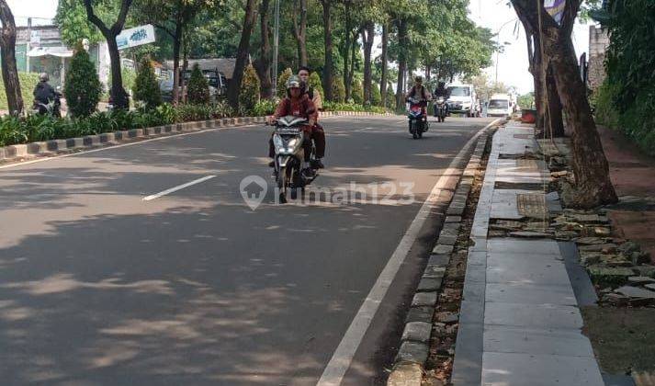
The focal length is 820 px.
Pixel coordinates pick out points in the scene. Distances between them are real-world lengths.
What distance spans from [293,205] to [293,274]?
3635 millimetres

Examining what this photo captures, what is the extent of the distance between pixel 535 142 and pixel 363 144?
476 centimetres

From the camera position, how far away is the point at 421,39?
191 ft

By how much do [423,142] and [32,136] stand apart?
9.53 metres

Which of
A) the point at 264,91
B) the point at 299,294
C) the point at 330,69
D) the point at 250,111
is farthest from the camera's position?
the point at 330,69

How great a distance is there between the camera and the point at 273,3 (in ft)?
162

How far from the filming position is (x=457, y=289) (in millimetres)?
6652

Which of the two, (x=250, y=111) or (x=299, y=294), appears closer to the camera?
(x=299, y=294)

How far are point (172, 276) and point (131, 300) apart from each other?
75 cm

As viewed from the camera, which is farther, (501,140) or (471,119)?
(471,119)

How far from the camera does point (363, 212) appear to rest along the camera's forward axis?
1002cm

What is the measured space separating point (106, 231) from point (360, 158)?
346 inches

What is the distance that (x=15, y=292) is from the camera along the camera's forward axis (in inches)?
234

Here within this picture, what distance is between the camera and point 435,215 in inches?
400

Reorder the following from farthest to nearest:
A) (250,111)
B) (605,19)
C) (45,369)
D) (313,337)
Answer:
(250,111) → (605,19) → (313,337) → (45,369)

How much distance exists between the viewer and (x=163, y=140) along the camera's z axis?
20047 millimetres

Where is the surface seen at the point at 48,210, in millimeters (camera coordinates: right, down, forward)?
(-3202, 195, 9352)

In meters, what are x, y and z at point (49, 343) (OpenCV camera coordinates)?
(-1.68, 0.91, 4.94)

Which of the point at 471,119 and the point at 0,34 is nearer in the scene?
the point at 0,34

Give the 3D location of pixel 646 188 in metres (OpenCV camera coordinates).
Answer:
(4.60, -0.06, 11.77)

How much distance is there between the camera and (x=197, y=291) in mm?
6199

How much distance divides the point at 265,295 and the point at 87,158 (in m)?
9.87

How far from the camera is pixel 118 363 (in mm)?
4672
